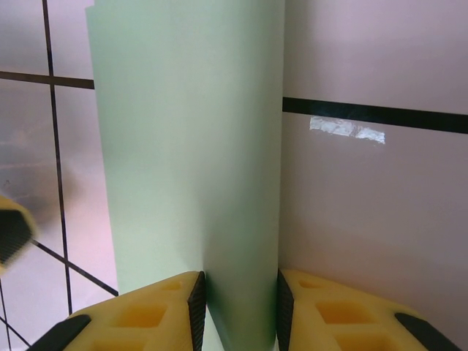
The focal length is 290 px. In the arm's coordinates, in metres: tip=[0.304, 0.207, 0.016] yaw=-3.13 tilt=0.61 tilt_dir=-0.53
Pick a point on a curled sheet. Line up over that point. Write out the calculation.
Curled sheet: at (189, 71)
Going straight down, the gripper lands at: (240, 285)
Offset right in the picture ~ -0.019 m
Offset up in the picture ~ 0.069 m
Picture right, in the arm's axes = (cos(yaw), sin(yaw)) = (cos(-3.13), sin(-3.13)) = (-1.000, -0.012)
Picture up, in the arm's axes = (-sin(yaw), cos(yaw)) = (0.012, -1.000)
Move = offset right * picture right + offset up * picture up = -0.019 * (-1.000, -0.012) + 0.069 * (0.012, -1.000) = (0.020, -0.069) m
Target = tip + move = (0.304, 0.207) + (0.020, -0.069) = (0.324, 0.138) m
Distance to move = sqrt(0.020**2 + (-0.069)**2) = 0.072 m
Lined up before moving (within 0.02 m)? 0.072 >= 0.02, so no
